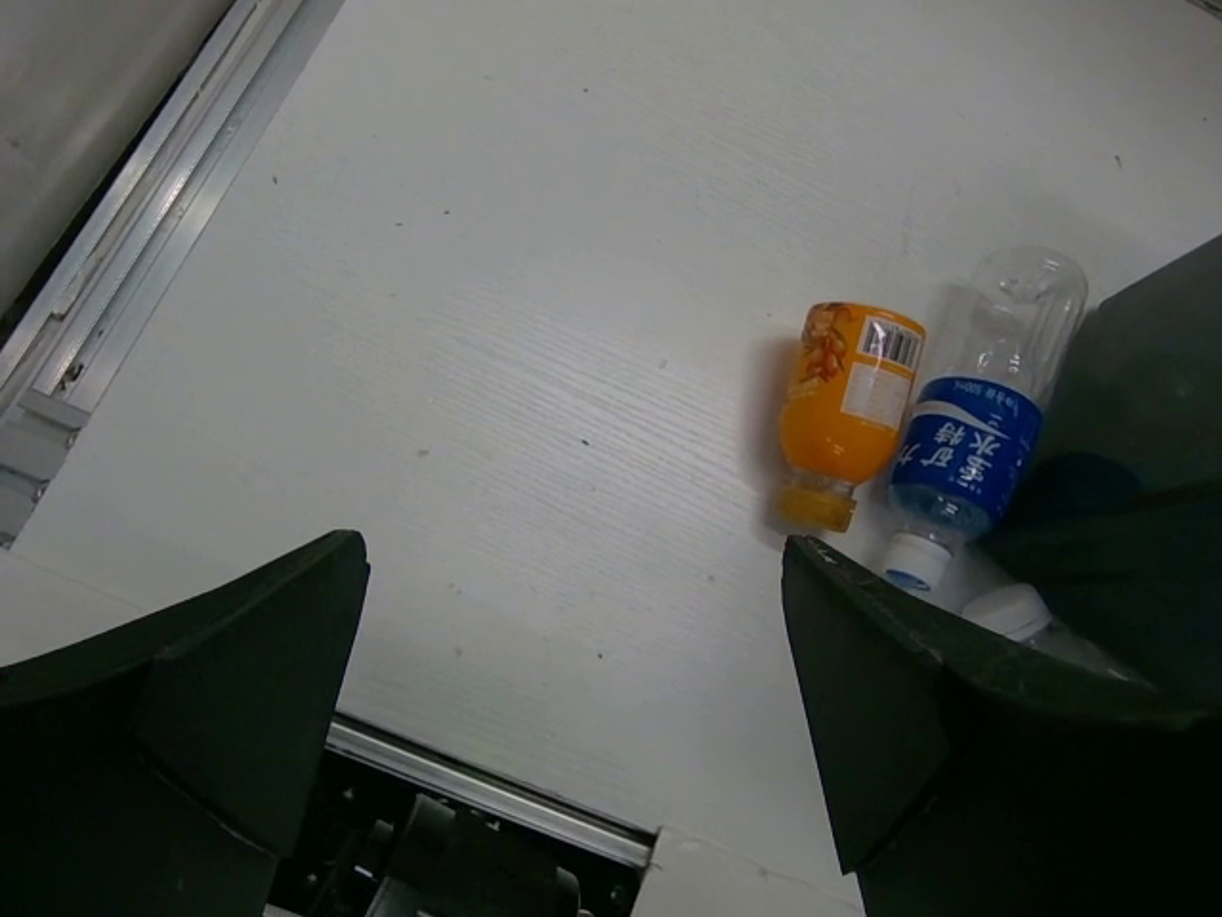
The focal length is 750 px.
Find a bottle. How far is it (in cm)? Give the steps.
Position in the image: (850, 383)
Edges: (785, 404), (898, 433)
Apparent size = √((898 − 785)² + (433 − 404)²) = 117 px
True size ≈ 6.0 cm
Distance = focal length × true size / apparent size = 750 × 6.0 / 117 = 38.5 cm
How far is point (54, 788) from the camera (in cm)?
6.6
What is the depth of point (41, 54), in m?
0.352
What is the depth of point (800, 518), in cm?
40.7
